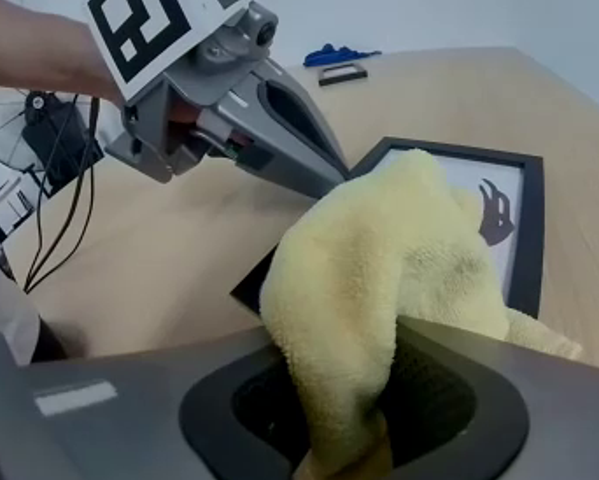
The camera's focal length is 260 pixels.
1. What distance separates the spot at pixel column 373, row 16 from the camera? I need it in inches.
That's 24.9 inches.
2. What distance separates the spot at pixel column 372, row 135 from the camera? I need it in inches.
That's 11.0 inches.
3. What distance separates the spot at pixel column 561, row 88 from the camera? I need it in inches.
That's 9.3 inches.
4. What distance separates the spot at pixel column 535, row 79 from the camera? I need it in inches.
That's 11.1 inches.
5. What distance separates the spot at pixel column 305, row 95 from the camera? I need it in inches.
That's 7.3 inches.
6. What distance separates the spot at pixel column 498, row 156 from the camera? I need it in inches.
That's 6.6 inches.
